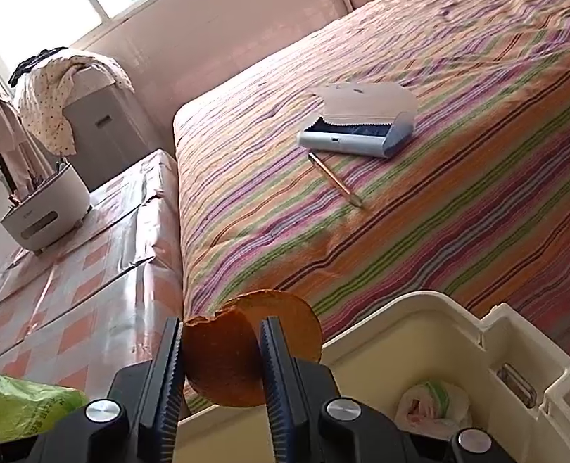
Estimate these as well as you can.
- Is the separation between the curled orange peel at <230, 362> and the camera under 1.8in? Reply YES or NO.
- NO.
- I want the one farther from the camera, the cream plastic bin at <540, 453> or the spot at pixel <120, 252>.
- The spot at pixel <120, 252>.
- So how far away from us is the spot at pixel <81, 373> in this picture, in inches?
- 14in.
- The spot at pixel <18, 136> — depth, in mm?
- 1570mm.
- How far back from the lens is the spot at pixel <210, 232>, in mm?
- 486mm.
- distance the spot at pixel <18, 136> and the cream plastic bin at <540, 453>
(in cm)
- 196cm.
